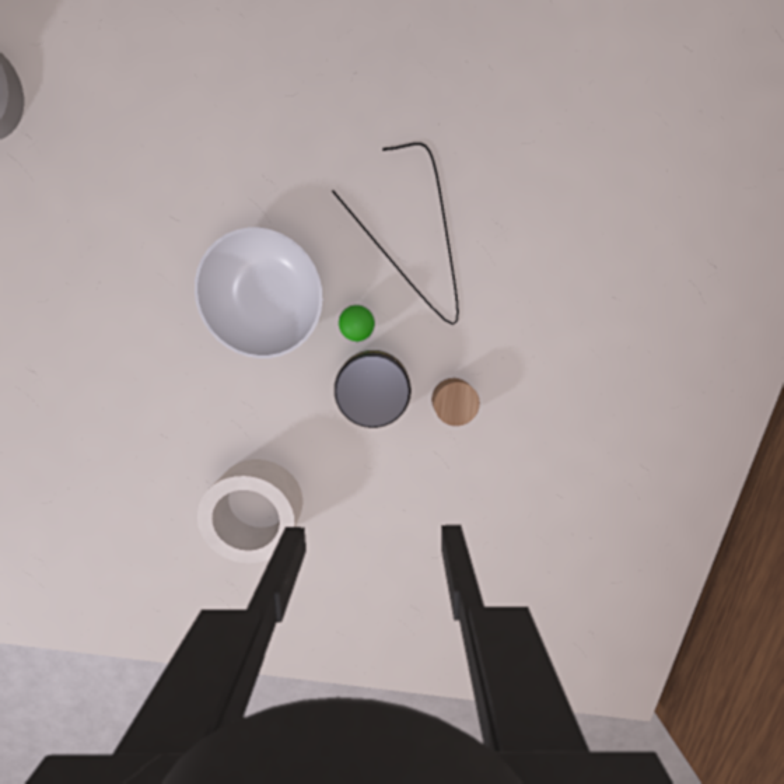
1. The gripper should point straight at the ball at pixel column 356, row 322. How far must it move in each in-plane direction? A rough figure will do.
0.03 metres left, 0.06 metres up
2. The gripper should point straight at the bowl at pixel column 258, row 293. How far must it move in each in-plane direction? A rough figure will do.
0.14 metres left, 0.09 metres up
3. What's the range from the camera to the roll of tape at pixel column 241, row 534? A rough figure will do.
0.47 metres
4. What's the horizontal offset of the roll of tape at pixel column 241, row 534 from the tool tip in this view? A rough figure will do.
0.18 metres left
